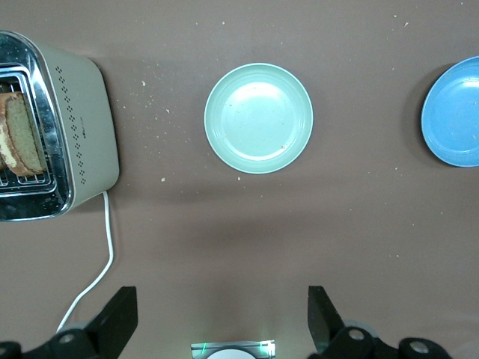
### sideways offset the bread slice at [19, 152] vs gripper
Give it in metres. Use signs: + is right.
-0.263

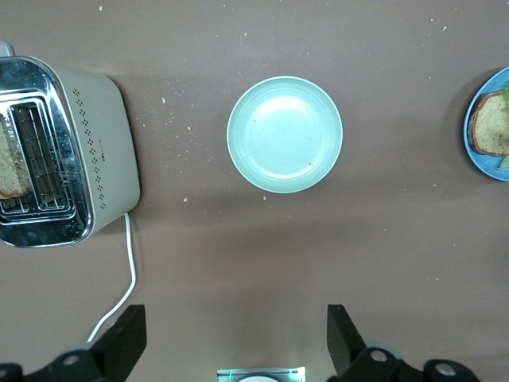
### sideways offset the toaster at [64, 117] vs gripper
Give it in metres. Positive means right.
-0.231

